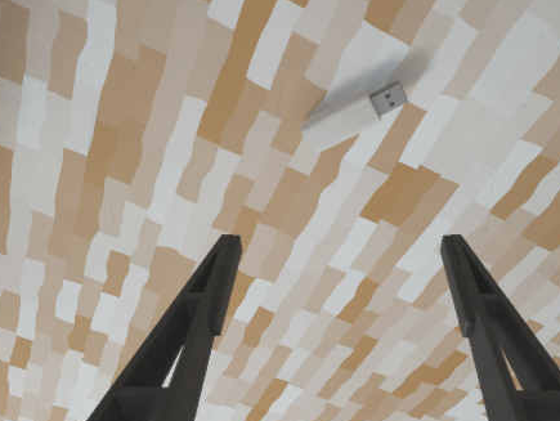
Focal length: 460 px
Question: Compute the depth of the plug at pixel [352, 116] in camera coordinates.
A. 0.176 m
B. 0.093 m
Answer: A

Question: Identify the one closer to the camera: the point at [148, 179] or the point at [39, 41].
A. the point at [148, 179]
B. the point at [39, 41]
Answer: B

Question: Please report the distance between the lens and the point at [428, 264].
A. 0.223 m
B. 0.103 m
Answer: A

